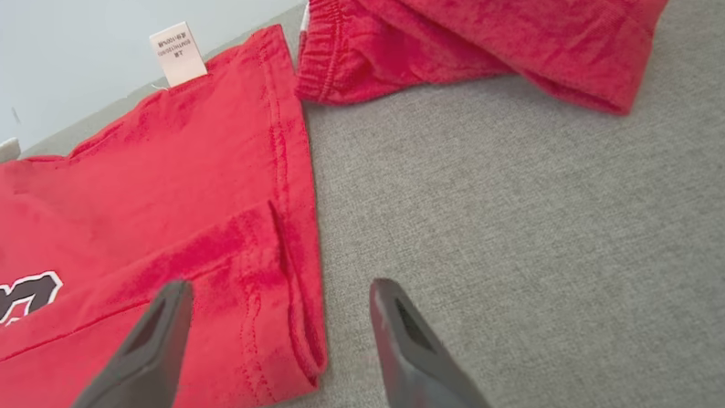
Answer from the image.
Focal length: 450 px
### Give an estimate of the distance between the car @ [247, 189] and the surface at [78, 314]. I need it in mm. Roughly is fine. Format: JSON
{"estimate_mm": null}

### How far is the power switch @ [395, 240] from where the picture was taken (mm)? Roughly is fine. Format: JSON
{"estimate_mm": null}

